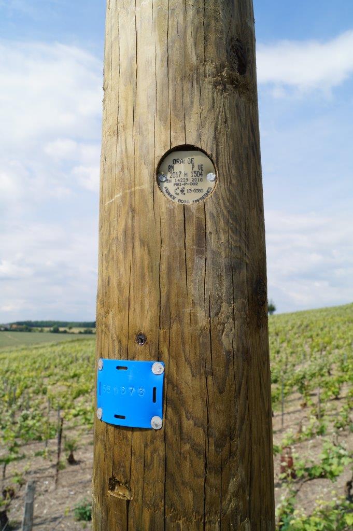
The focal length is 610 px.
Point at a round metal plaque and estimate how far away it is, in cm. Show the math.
Pixel: (186, 176)
Opposite edges: (157, 173), (216, 179)
Apparent span = sqrt((216 - 157)^2 + (179 - 173)^2) = 59 px
Physical span: about 6.3 cm
Distance = focal length * physical span / apparent span = 610 * 6.3 / 59 = 65.1 cm
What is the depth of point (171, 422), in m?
0.600
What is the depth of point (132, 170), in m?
0.654
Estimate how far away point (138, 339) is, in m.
0.621
